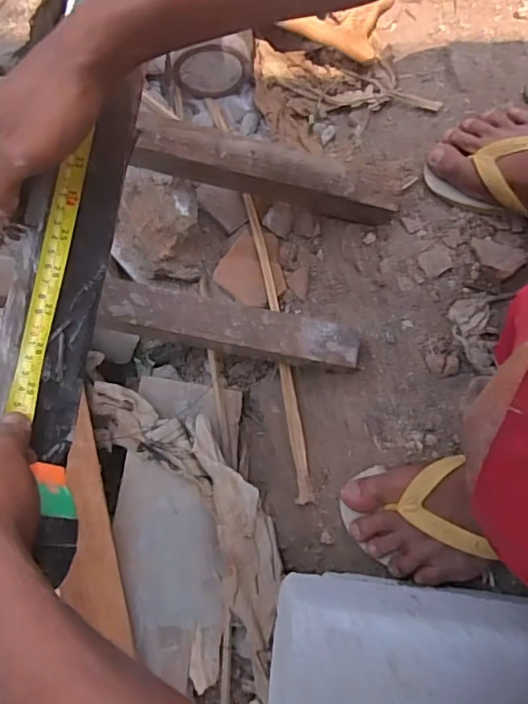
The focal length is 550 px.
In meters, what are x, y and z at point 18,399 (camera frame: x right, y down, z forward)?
(-0.155, 0.029, 0.332)

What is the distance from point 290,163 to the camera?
1.751 ft

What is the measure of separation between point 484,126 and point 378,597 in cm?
44.5

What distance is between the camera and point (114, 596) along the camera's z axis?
51.7 cm

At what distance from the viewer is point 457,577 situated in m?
0.498

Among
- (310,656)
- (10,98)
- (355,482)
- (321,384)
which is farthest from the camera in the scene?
(321,384)

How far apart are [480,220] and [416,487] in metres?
0.275

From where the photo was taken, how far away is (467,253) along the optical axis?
0.571 m

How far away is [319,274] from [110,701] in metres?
0.488

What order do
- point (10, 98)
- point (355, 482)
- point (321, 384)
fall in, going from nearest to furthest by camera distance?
point (10, 98)
point (355, 482)
point (321, 384)

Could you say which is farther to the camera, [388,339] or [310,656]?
[388,339]

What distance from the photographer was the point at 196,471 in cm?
55.2

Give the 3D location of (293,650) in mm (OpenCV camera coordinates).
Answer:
(15, 181, 353)

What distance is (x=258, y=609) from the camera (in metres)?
0.521

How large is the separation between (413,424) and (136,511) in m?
0.286

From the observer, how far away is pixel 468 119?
0.575 m

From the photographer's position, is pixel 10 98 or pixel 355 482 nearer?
pixel 10 98

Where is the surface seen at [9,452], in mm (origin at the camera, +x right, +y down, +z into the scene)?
(-128, 50, 267)

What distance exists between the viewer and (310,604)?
367mm

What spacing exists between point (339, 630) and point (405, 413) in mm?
241

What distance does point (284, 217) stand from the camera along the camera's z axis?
63.8 cm

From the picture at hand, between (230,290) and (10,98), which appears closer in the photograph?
(10,98)

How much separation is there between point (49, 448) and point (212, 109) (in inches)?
19.44
